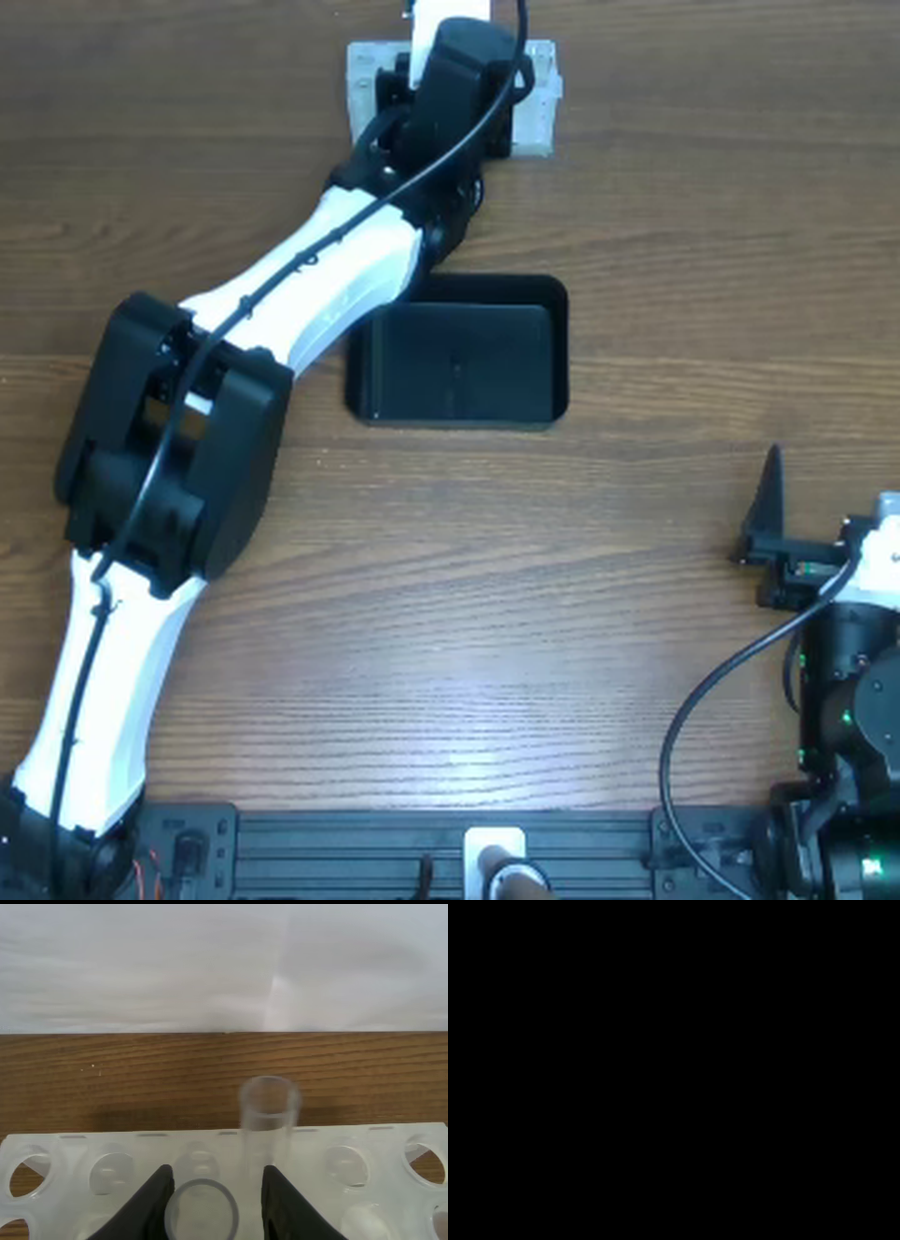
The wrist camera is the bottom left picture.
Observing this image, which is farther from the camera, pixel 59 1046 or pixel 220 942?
pixel 59 1046

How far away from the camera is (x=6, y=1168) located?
114 mm

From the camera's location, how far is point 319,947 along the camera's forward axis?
0.217 metres

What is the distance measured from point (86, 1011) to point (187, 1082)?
0.110m

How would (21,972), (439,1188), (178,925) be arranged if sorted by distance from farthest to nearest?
(21,972) → (178,925) → (439,1188)

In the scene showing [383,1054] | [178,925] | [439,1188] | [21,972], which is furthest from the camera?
[383,1054]

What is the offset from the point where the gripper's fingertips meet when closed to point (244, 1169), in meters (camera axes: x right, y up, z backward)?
(0.010, -0.001, -0.018)

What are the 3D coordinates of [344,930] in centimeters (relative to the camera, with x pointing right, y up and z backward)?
(8.2, 9.7, -20.7)

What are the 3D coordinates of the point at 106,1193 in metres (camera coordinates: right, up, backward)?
(-0.045, -0.046, -0.113)

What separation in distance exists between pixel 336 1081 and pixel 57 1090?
228 mm

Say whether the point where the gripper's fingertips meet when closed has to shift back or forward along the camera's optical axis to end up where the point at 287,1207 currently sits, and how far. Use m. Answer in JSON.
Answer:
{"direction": "back", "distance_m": 0.025}

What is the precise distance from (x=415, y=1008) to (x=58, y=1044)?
31.7 cm

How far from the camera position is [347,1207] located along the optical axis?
0.359 feet

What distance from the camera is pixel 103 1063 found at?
258 mm

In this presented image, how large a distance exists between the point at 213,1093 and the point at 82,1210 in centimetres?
14.3

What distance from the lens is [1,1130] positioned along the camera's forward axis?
22.0cm

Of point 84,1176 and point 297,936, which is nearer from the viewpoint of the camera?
point 84,1176

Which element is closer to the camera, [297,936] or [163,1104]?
[297,936]

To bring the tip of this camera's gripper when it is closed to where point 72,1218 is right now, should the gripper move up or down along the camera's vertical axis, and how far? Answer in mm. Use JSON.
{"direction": "down", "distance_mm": 18}

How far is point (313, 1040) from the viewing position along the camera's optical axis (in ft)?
0.907

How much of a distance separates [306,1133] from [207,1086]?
0.133m

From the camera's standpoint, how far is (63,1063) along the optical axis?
0.258m

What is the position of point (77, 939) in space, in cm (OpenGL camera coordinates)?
(-10.3, 9.2, -20.7)

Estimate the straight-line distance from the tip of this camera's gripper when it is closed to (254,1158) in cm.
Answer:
2.4

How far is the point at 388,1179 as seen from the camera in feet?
0.372

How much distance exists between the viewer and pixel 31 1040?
27.2 centimetres

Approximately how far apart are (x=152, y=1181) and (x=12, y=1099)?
0.213 m
